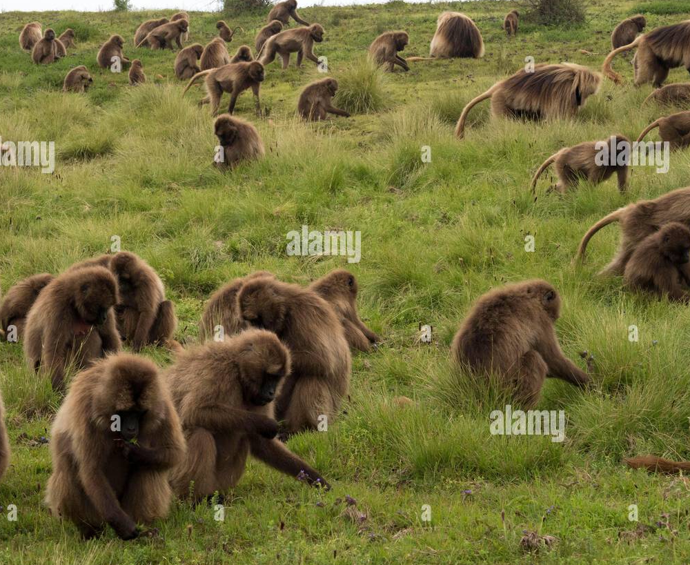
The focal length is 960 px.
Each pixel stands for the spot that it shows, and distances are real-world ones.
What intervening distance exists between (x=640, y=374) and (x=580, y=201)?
418cm

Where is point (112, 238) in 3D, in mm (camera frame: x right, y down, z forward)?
(-2764, -524, 11345)

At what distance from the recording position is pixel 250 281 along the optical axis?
717 centimetres

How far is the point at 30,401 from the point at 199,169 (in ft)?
21.8

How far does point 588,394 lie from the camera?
7168mm

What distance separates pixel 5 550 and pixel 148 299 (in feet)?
12.2

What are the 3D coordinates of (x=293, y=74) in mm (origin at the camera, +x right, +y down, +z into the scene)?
(-1095, -4423, 20424)

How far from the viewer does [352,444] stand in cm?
670

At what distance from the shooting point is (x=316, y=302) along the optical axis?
24.0ft

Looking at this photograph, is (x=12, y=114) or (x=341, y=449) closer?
(x=341, y=449)

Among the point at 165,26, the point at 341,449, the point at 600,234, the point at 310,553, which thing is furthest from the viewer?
the point at 165,26

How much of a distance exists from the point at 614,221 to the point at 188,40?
57.1ft

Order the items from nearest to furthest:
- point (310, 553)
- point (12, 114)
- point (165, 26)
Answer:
point (310, 553), point (12, 114), point (165, 26)

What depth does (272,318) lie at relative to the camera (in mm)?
7046

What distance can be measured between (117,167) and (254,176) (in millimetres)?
2248

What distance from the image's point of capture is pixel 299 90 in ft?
62.4

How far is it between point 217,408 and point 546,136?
27.5 feet

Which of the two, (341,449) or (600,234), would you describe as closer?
(341,449)

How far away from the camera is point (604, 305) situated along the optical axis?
8.92 meters

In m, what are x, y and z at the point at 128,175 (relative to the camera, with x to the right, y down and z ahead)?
(-3.11, -1.54, 13.72)

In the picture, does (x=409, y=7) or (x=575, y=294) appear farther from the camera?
(x=409, y=7)

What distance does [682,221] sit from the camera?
30.0 feet

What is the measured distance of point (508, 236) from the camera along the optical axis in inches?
411
